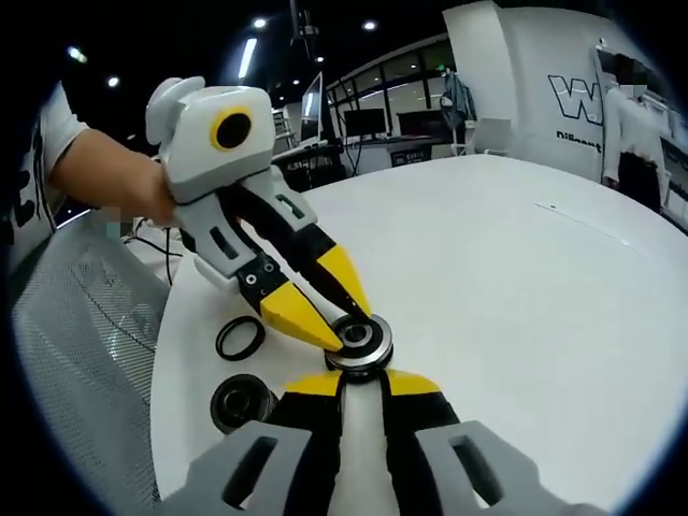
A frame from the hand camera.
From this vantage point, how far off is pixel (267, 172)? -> about 15.2 centimetres
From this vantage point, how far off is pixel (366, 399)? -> about 10.9 centimetres
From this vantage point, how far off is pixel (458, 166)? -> about 59.8 centimetres
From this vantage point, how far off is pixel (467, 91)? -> about 151.5 centimetres
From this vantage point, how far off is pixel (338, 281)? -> about 13.3 centimetres
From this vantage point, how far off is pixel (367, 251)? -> about 24.8 centimetres
